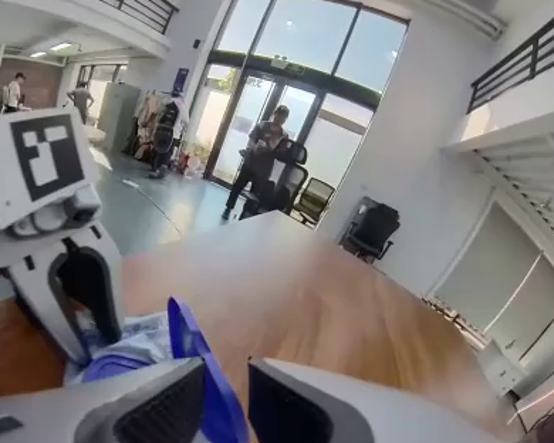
The 3D distance between the spot at pixel (185, 138) and the spot at pixel (229, 324) comes to 539 cm.
From the viewpoint of this photo, the spot at pixel (182, 420) is 6 cm away.
From the camera's viewpoint, the farther of the spot at pixel (411, 250) and the spot at pixel (185, 138) is the spot at pixel (185, 138).
A straight line from the spot at pixel (182, 420) to the spot at pixel (411, 250) would be 417 cm long.
The distance between the lens and the spot at pixel (118, 100) is 370 cm.
Of the spot at pixel (229, 324) and the spot at pixel (233, 97), the camera is farther from the spot at pixel (233, 97).
